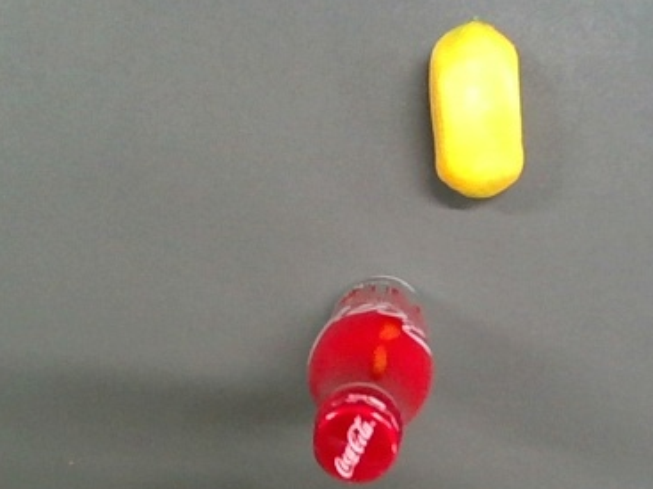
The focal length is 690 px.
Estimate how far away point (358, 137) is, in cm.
36.6
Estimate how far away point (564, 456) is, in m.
0.406
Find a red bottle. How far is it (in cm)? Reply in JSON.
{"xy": [370, 356], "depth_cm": 24.7}
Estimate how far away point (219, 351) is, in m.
0.393
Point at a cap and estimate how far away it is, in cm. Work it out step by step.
Pixel: (358, 418)
Edge pixels: (357, 386), (357, 482)
Size in the image = 482 - 386 = 96 px
True size ≈ 2.9 cm
Distance from the camera = focal length · true size / size in the image = 690 · 2.9 / 96 = 20.8 cm
